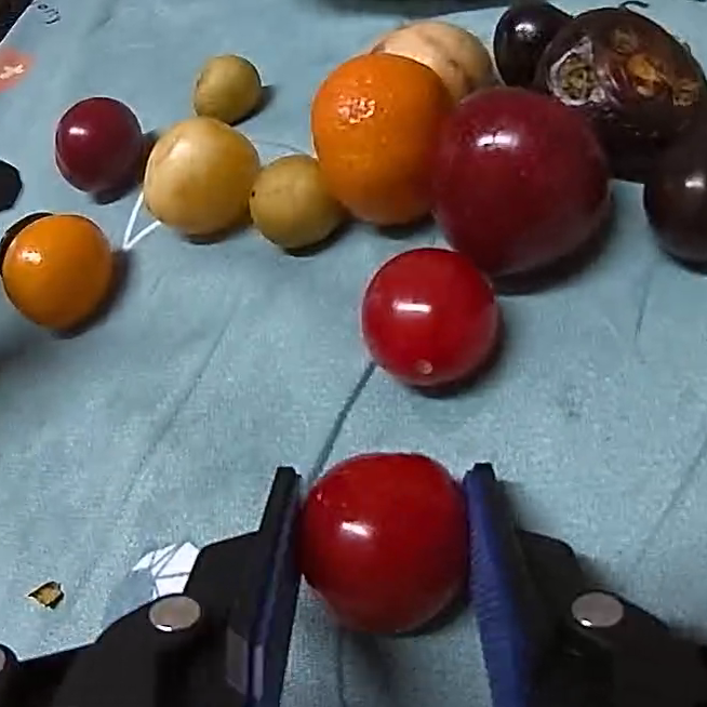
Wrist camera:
> If a tool must reach the small red fruit seen at 385,554 from the side not facing the large dark red fruit seen at 522,182, is that left or right, from the camera's view?
left
> To approach the small red fruit seen at 385,554 from the side facing the large dark red fruit seen at 522,182, do I come in from the left or right, in the camera view?
right
> A scanner reads this picture one horizontal line at a time, beginning with the top line. Which of the large dark red fruit seen at 522,182 or the small red fruit seen at 385,554 does it reach first?
the large dark red fruit
